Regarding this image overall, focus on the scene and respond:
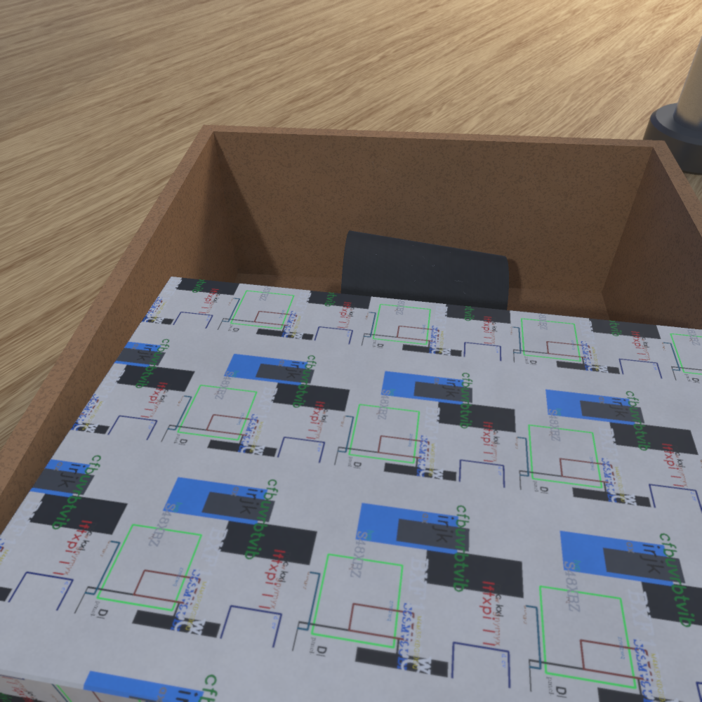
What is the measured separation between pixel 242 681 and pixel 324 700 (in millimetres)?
20

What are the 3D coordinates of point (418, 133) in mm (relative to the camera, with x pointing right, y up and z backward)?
(44, 142, -400)

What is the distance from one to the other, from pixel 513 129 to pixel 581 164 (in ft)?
1.00

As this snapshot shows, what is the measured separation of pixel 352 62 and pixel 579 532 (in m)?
0.79

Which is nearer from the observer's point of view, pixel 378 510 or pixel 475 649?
pixel 475 649

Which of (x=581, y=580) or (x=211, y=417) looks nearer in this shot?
(x=581, y=580)

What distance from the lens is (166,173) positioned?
2.006 feet

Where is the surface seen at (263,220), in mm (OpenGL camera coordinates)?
(-64, 96, -451)

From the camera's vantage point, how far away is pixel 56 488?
182 millimetres

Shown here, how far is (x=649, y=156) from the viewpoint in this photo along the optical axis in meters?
0.39

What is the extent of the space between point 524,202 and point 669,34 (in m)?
0.68

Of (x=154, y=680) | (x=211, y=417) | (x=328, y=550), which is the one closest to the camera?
(x=154, y=680)

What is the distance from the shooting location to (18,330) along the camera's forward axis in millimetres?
446

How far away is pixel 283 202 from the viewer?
0.44m

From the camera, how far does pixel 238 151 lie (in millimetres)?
414

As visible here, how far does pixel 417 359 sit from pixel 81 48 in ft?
2.88

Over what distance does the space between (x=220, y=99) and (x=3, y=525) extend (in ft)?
2.11

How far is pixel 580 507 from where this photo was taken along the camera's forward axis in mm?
177

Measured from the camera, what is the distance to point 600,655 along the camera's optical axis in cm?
14.7

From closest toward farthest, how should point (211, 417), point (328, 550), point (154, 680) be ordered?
1. point (154, 680)
2. point (328, 550)
3. point (211, 417)

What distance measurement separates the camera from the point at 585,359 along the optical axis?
0.735ft

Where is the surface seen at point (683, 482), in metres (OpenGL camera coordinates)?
(0.100, -0.039, -0.184)
